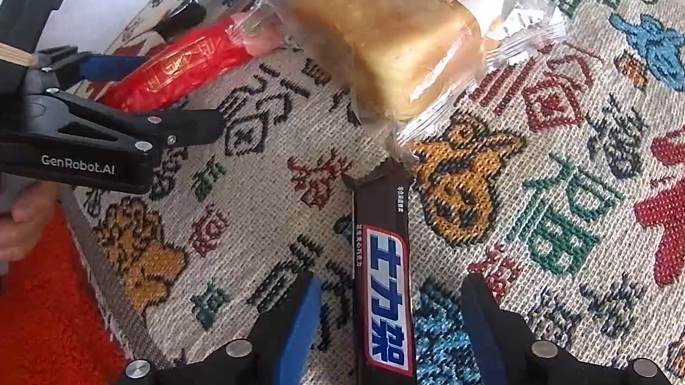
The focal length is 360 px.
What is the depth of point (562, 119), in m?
0.14
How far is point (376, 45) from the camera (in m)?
0.12
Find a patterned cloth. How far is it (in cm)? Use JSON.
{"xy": [651, 183], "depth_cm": 12.7}
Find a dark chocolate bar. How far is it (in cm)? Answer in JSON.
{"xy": [383, 331], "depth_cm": 11.0}
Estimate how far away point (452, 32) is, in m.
0.12
